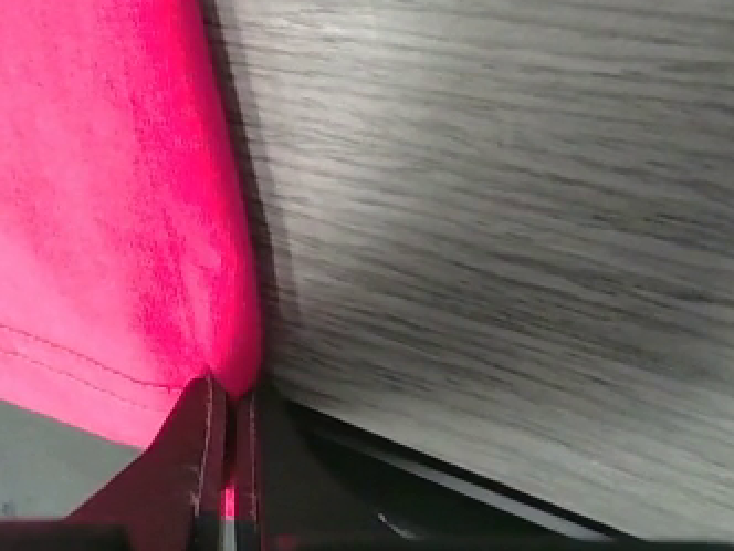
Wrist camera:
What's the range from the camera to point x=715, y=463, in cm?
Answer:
11.4 centimeters.
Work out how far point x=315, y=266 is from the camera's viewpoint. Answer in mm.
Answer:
129 millimeters.
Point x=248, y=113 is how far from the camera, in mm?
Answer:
119 millimeters.
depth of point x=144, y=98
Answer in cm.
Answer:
12.0 centimeters.
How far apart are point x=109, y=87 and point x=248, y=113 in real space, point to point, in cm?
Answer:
2.1 centimeters.
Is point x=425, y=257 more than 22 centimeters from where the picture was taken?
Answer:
No.
